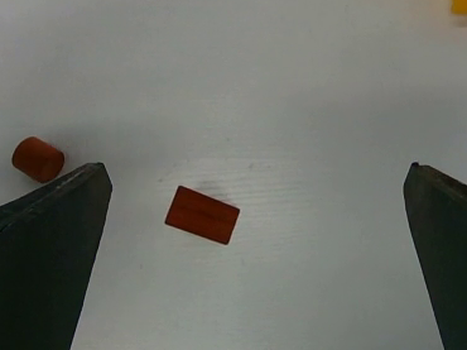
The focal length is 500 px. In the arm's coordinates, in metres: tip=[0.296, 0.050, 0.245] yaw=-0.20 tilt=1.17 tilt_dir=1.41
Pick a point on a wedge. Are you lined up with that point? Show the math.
Wedge: pixel (202, 215)
Going straight down, the gripper lands at: (289, 231)
Offset right in the image ~ -0.063 m
Offset up in the image ~ 0.011 m
Image right, in the arm's axes = (cos(yaw), sin(yaw)) = (cos(-0.20), sin(-0.20)) = (0.980, -0.199)
Image up, in the arm's axes = (-sin(yaw), cos(yaw)) = (0.199, 0.980)
Move = offset right * image right + offset up * image up = -0.063 * (0.980, -0.199) + 0.011 * (0.199, 0.980) = (-0.060, 0.023) m
Goal = tip + move = (0.296, 0.050) + (-0.060, 0.023) = (0.236, 0.073) m
Distance to move = sqrt((-0.060)**2 + 0.023**2) = 0.064 m
Lined up (within 0.02 m)? 0.064 >= 0.02, so no
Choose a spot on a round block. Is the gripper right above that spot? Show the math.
Round block: pixel (38, 158)
Going straight down, the gripper lands at: (289, 231)
Offset right in the image ~ -0.197 m
Offset up in the image ~ 0.055 m
Image right, in the arm's axes = (cos(yaw), sin(yaw)) = (cos(-0.20), sin(-0.20)) = (0.980, -0.199)
Image up, in the arm's axes = (-sin(yaw), cos(yaw)) = (0.199, 0.980)
Move = offset right * image right + offset up * image up = -0.197 * (0.980, -0.199) + 0.055 * (0.199, 0.980) = (-0.182, 0.093) m
Goal = tip + move = (0.296, 0.050) + (-0.182, 0.093) = (0.114, 0.143) m
Distance to move = sqrt((-0.182)**2 + 0.093**2) = 0.204 m
Lined up (within 0.02 m)? 0.204 >= 0.02, so no
